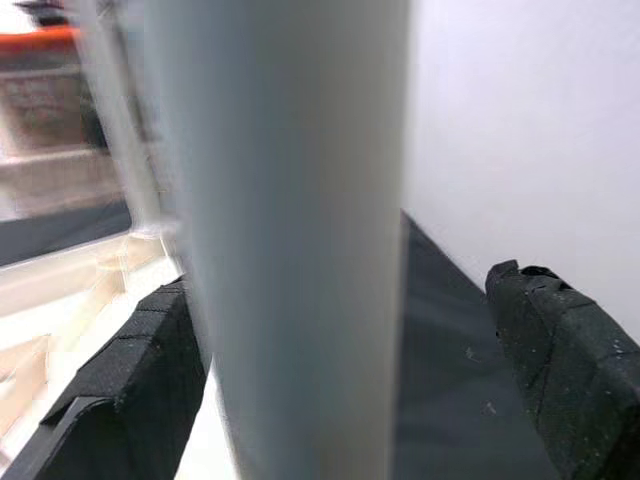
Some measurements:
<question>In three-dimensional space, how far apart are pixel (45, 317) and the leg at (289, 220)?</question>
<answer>They're about 0.467 metres apart.</answer>
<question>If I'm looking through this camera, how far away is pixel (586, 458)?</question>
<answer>Its depth is about 0.065 metres.</answer>
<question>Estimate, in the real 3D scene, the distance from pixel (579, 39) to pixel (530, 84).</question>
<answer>Best guess: 0.053 metres.</answer>
